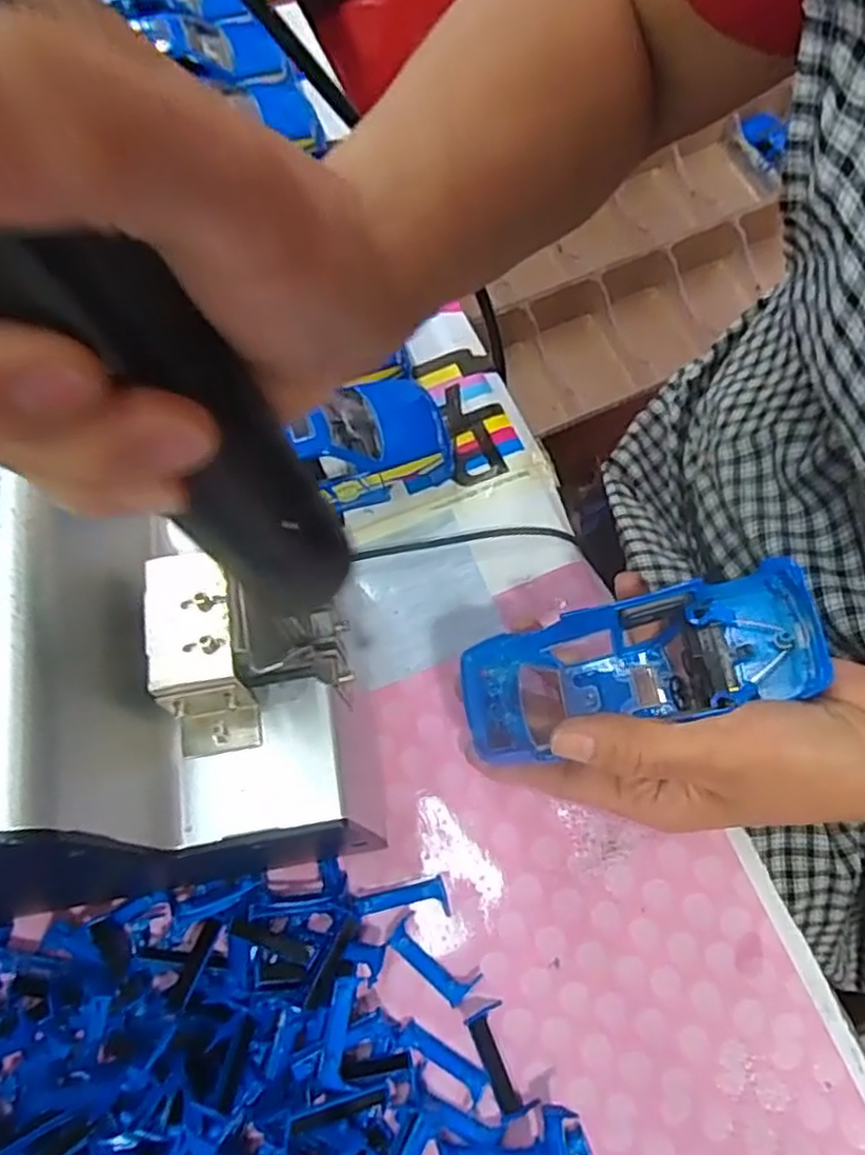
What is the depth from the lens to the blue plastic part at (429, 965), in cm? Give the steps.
Edges: (392, 932), (467, 998)
Real size parallel to the image plane ≈ 3.9 cm
Size in the image = √((467 − 392)² + (998 − 932)²) = 100 px
Focal length ≈ 730 px
Depth = focal length × real size / size in the image = 730 × 3.9 / 100 = 28.5 cm
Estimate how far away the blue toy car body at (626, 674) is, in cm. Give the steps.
Edges: (463, 711), (820, 622)
Real size parallel to the image plane ≈ 14.6 cm
Size in the image = √((820 − 463)² + (711 − 622)²) = 368 px
Depth = focal length × real size / size in the image = 730 × 14.6 / 368 = 29.0 cm
